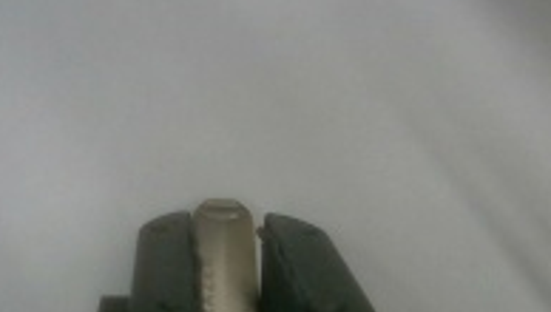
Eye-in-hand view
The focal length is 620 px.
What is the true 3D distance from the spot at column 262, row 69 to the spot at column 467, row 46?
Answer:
45 mm
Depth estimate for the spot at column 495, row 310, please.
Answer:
125 mm
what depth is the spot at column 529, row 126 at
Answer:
141 mm
